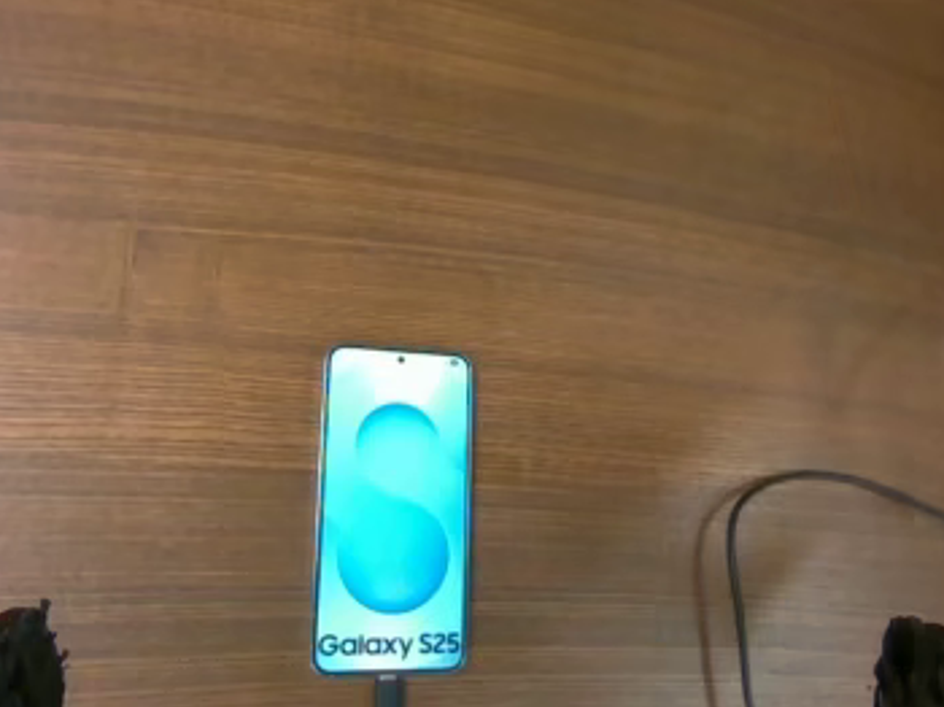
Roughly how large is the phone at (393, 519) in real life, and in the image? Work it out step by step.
True span ≈ 14.3 cm
Endpoints: (390, 669), (397, 351)
Span in pixels = √((397 − 390)² + (669 − 351)²) = 318 px
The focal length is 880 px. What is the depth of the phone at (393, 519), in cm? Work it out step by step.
Distance = focal length × true span / span in pixels = 880 × 14.3 / 318 = 39.6 cm
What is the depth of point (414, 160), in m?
0.442
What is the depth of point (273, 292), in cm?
40.6
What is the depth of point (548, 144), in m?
0.470
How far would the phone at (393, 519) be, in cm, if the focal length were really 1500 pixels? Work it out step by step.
Distance = focal length × true span / span in pixels = 1500 × 14.3 / 318 = 67.5 cm
